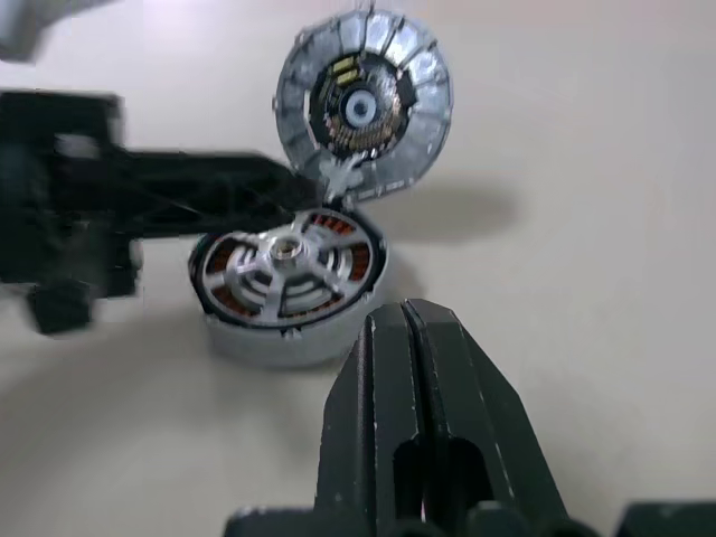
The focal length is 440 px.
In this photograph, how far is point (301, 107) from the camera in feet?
0.760

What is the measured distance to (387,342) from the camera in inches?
3.05

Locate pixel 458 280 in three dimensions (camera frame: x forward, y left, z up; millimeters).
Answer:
(221, -53, -7)

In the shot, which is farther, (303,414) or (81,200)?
(303,414)

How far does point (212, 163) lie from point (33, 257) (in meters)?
0.063

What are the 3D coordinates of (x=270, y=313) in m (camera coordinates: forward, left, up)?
(0.189, 0.035, -0.020)

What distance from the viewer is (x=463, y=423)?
0.206 ft

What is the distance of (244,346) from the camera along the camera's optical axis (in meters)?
0.189

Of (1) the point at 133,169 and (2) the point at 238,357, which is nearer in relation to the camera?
(1) the point at 133,169

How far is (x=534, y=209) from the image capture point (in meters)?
0.254

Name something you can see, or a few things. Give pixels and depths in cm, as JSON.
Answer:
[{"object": "motor housing", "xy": [256, 339], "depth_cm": 18.4}, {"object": "spoked rotor", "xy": [286, 258], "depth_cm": 20.3}, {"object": "grey lid", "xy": [415, 91], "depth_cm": 21.7}]

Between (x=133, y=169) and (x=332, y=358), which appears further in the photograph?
(x=332, y=358)

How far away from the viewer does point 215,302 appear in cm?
19.4

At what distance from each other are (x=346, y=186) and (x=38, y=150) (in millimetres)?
138

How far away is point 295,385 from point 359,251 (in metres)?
0.068

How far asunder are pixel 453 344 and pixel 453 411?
15 mm

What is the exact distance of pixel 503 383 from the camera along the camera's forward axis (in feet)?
0.232

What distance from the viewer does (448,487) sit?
6.3 centimetres
